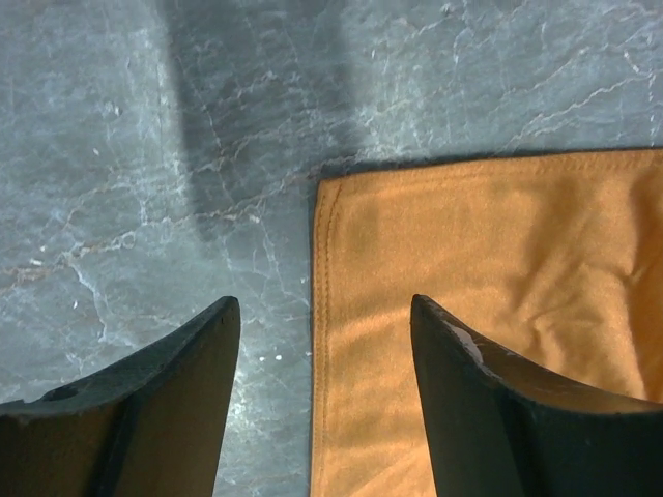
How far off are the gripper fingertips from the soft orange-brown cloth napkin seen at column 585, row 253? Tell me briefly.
Around 11.8 centimetres to the soft orange-brown cloth napkin.

